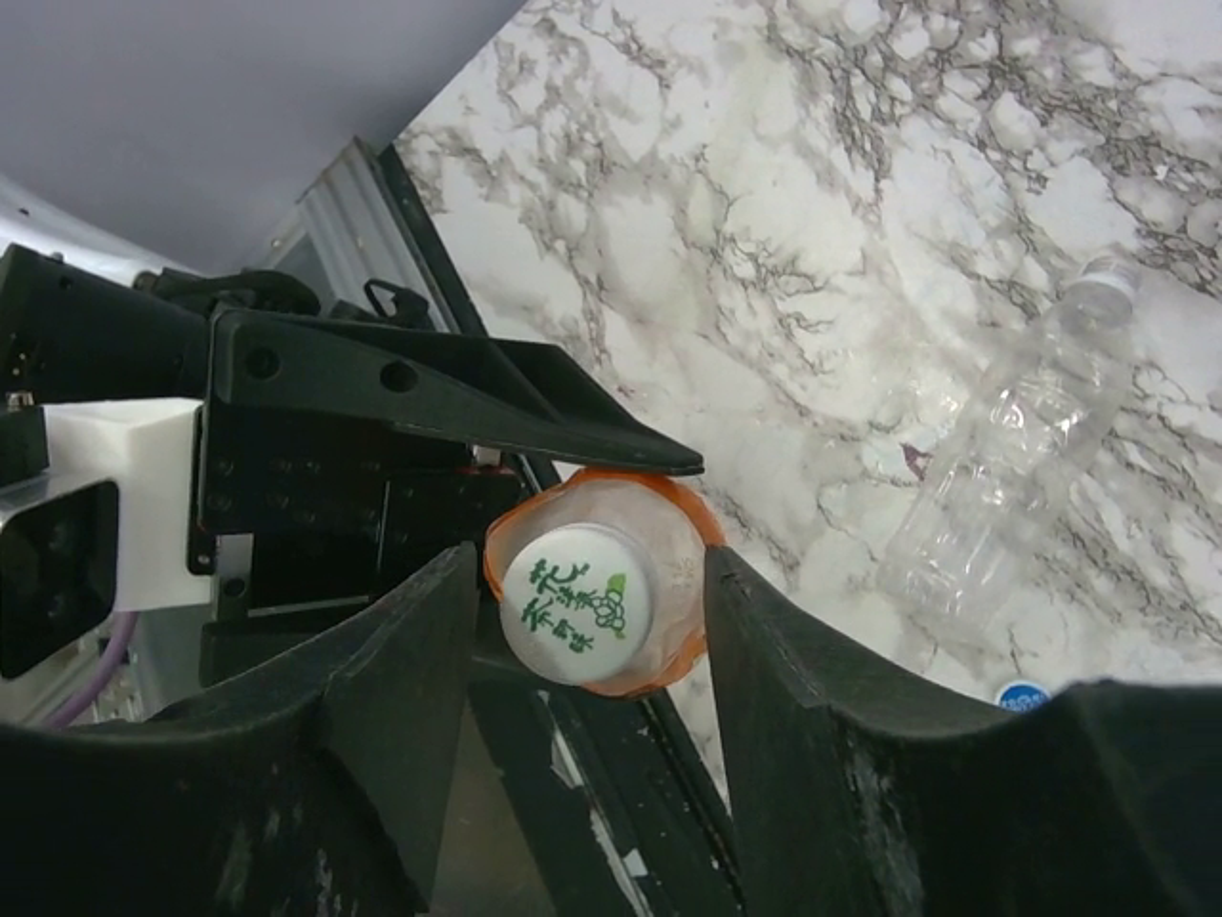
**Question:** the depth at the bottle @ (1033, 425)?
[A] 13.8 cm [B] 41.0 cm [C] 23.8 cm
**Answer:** B

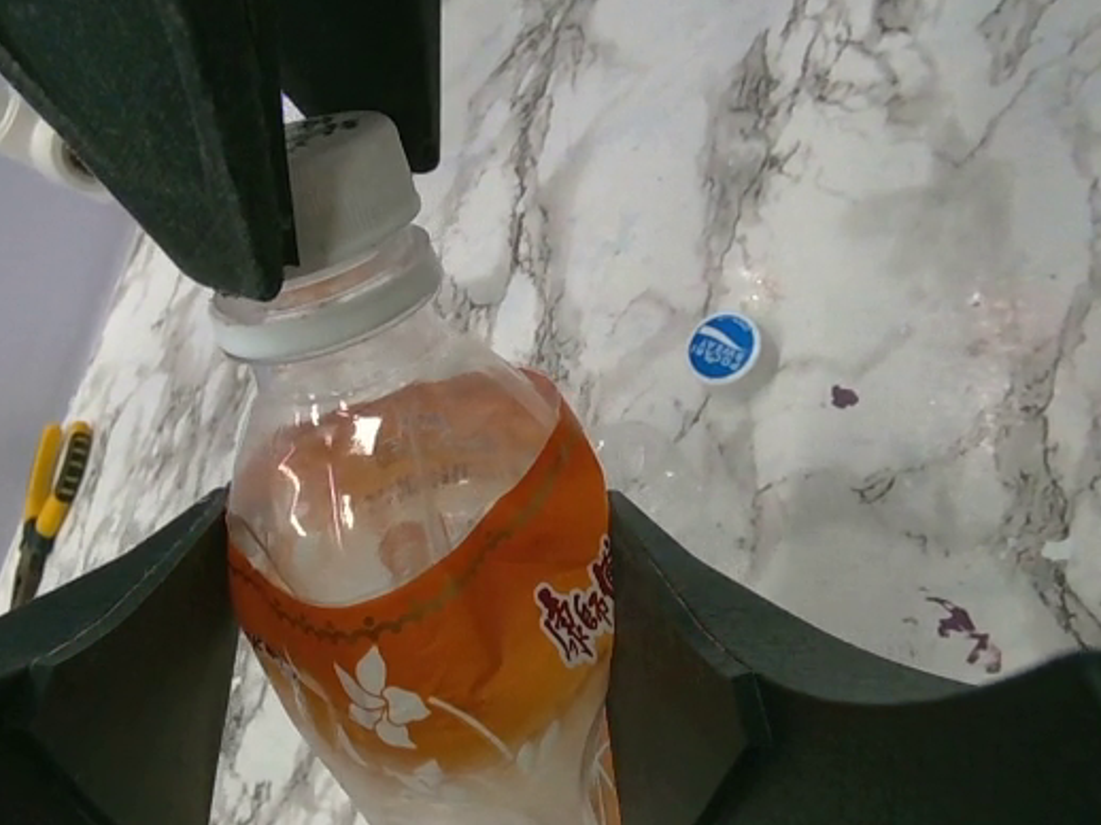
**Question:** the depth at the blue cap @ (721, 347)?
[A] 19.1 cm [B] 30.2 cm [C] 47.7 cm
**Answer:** B

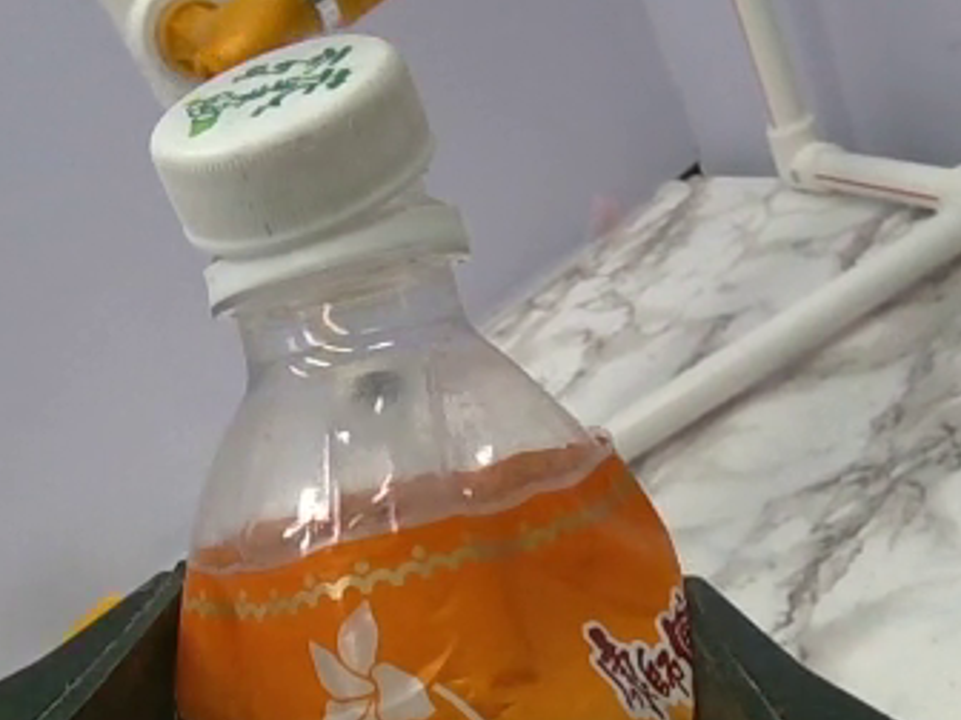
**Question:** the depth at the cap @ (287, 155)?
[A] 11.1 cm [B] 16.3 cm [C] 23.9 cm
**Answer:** A

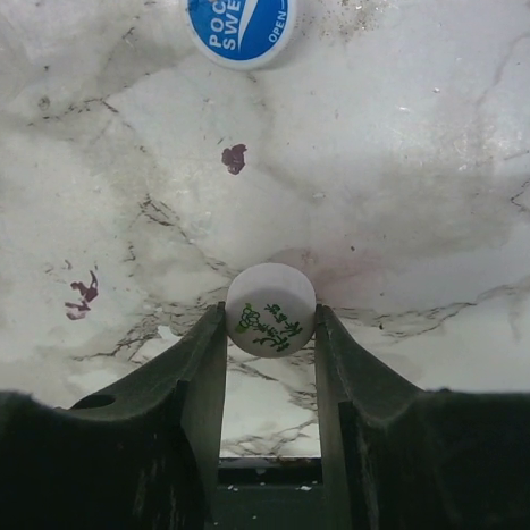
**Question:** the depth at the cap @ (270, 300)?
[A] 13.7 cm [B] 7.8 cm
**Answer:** A

